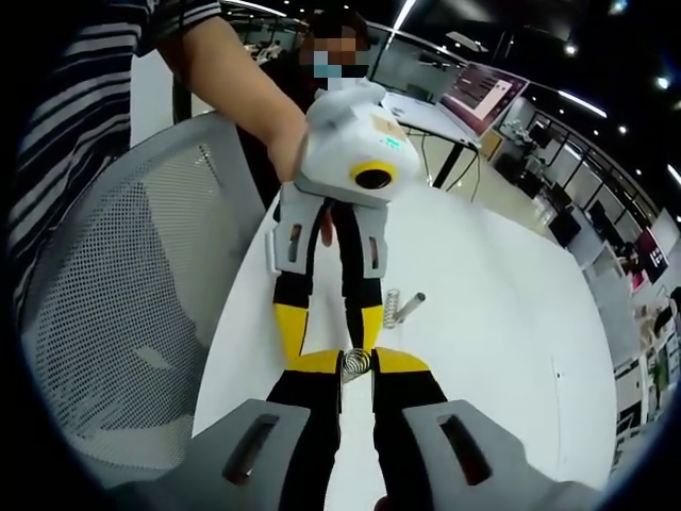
A string stretched from the spot at pixel (x=263, y=350) to the spot at pixel (x=301, y=305) would measure 10.6 centimetres.
A string stretched from the spot at pixel (x=365, y=257) to the spot at pixel (x=226, y=410) would measure 19.8 centimetres.
A string stretched from the spot at pixel (x=508, y=146) to the spot at pixel (x=452, y=201) would measure 479.1 centimetres.
In camera coordinates, the spot at pixel (x=301, y=305) has a depth of 14.7 centimetres.
The camera sees the spot at pixel (x=452, y=201) at a depth of 53.3 centimetres.
Relative to the camera, the spot at pixel (x=508, y=146) sits at a depth of 350.2 centimetres.
In this image, the depth of the spot at pixel (x=226, y=410) is roughly 15.3 centimetres.
